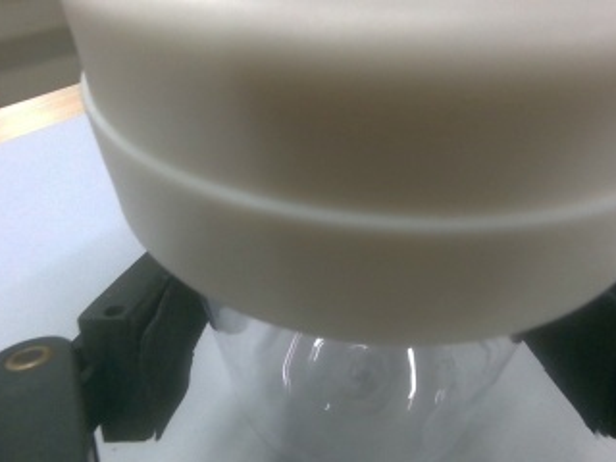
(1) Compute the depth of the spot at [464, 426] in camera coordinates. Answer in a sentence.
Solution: From where the picture was taken, the spot at [464, 426] is about 11.9 centimetres away.
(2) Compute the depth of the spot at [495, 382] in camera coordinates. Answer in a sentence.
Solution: From where the picture was taken, the spot at [495, 382] is about 12.9 centimetres away.
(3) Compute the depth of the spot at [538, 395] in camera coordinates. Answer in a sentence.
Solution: From where the picture was taken, the spot at [538, 395] is about 12.6 centimetres away.
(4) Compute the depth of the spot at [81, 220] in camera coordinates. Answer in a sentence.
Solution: From where the picture was taken, the spot at [81, 220] is about 19.2 centimetres away.
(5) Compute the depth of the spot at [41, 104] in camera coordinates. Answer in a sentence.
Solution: From where the picture was taken, the spot at [41, 104] is about 32.5 centimetres away.
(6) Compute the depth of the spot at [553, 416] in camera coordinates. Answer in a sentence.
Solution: From where the picture was taken, the spot at [553, 416] is about 12.1 centimetres away.
